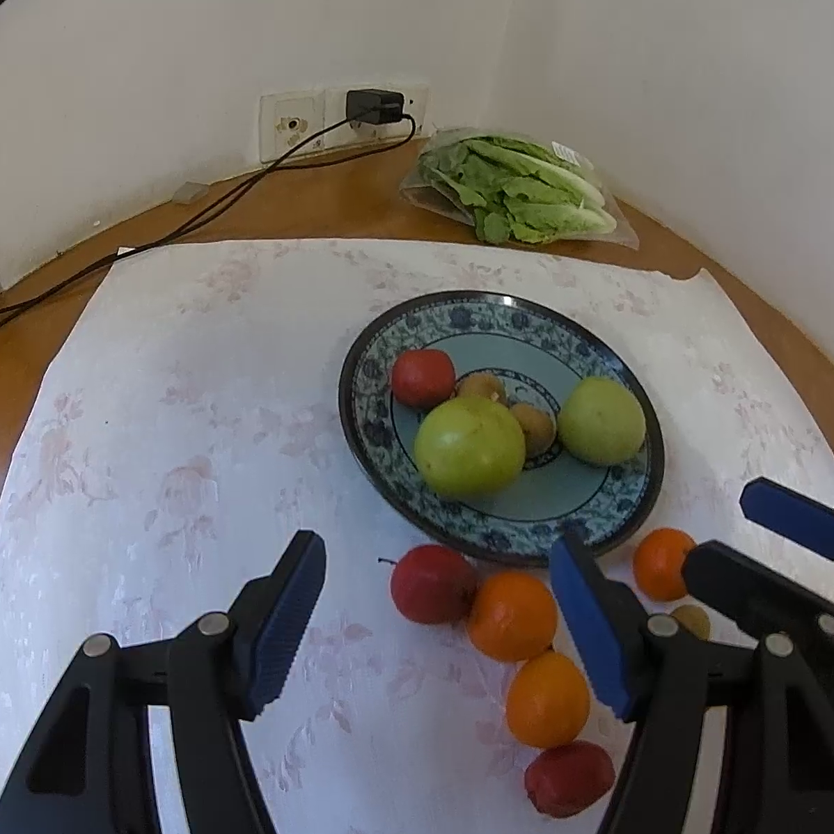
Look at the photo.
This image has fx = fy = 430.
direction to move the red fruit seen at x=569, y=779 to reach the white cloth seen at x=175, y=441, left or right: left
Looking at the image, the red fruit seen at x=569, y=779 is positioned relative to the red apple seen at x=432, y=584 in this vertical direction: down.
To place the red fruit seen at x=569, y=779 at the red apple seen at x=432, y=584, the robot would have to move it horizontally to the left in the image.
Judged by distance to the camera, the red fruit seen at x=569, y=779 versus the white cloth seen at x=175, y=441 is closer.
